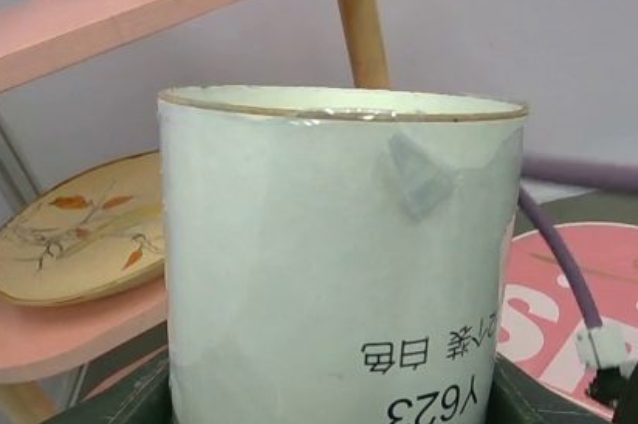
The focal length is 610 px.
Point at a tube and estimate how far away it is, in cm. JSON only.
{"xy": [332, 246], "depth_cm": 7.9}
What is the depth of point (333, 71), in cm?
65.8
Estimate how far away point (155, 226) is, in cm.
44.2
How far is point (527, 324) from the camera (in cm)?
53.3
